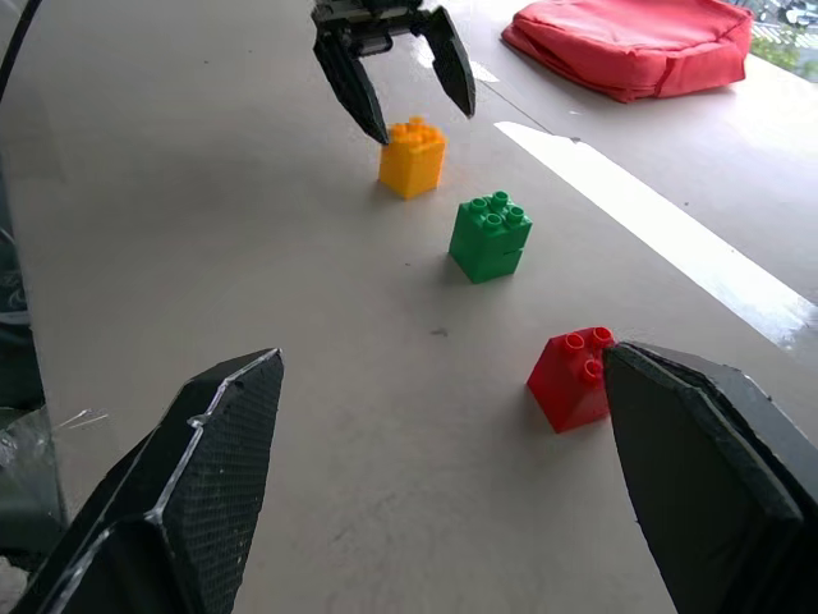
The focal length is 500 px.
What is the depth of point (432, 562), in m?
0.192
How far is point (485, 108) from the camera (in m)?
0.454
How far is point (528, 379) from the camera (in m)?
0.252
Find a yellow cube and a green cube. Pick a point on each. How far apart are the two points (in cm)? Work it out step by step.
Yellow cube: pixel (413, 154), depth ~ 32.3 cm
Green cube: pixel (492, 227), depth ~ 27.5 cm
Difference across the image ~ 6.9 cm
Depth difference = 32.3 - 27.5 = 4.8 cm
Straight-line distance = sqrt(difference across the image**2 + depth difference**2) = sqrt(6.9**2 + 4.8**2) = 8.4 cm
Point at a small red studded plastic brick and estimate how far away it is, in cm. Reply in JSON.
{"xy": [566, 384], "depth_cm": 22.4}
